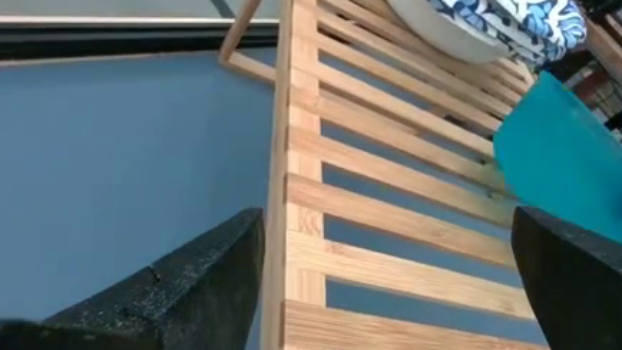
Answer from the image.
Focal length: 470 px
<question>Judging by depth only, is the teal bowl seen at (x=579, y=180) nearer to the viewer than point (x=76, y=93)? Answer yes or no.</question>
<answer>yes</answer>
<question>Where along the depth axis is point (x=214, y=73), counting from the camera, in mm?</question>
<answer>463 mm</answer>
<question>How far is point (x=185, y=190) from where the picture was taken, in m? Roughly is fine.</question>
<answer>0.37 m</answer>
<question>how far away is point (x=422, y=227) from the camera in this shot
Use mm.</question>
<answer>220 mm</answer>
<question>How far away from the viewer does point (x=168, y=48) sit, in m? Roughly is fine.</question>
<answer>0.44 m</answer>
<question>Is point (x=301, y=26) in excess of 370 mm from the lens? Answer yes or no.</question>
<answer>no</answer>
